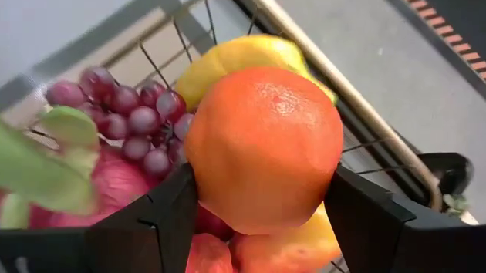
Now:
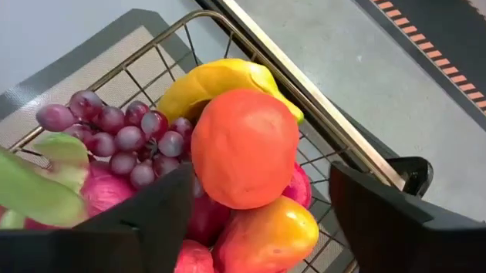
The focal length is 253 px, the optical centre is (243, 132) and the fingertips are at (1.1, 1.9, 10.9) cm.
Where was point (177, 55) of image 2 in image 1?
[195, 34]
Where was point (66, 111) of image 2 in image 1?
[76, 89]
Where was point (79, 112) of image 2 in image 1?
[90, 90]
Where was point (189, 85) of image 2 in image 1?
[208, 65]
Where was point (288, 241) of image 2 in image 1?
[314, 241]
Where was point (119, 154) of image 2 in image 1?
[132, 138]
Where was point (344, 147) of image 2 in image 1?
[371, 140]
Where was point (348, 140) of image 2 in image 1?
[376, 133]
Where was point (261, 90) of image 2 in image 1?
[288, 69]
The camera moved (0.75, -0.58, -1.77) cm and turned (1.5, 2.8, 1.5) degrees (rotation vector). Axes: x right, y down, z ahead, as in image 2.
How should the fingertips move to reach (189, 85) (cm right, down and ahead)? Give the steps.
Match in image 1: (208, 65)
Lens distortion: small, but there's too little parallax to triangulate reliably
Depth by eye: about 20.3 cm
Right of the camera = (x - centre x) * depth / focal length = (189 - 243) * 20.3 / 253 = -4.3 cm
Down from the camera = (y - centre y) * depth / focal length = (85 - 132) * 20.3 / 253 = -3.8 cm
From the fingertips = (right, down, depth) - fingertips = (-4.3, -3.8, 20.3) - (1.1, 1.9, 10.9) = (-5.4, -5.7, 9.4) cm
Between the fingers? no
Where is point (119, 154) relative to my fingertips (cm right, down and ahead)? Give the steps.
Match in image 1: (132, 138)
Lens distortion: small
Without the rotation = (132, 138) rotated by (-1.5, -2.8, -1.5) degrees = (117, 148)
Parallax in y = 148 - 154 = -6 px, too small to triangulate
Depth by eye: about 17.6 cm
Right of the camera = (x - centre x) * depth / focal length = (119 - 243) * 17.6 / 253 = -8.6 cm
Down from the camera = (y - centre y) * depth / focal length = (154 - 132) * 17.6 / 253 = 1.5 cm
From the fingertips = (right, down, depth) - fingertips = (-8.6, 1.5, 17.6) - (1.1, 1.9, 10.9) = (-9.7, -0.4, 6.7) cm
Between the fingers? no
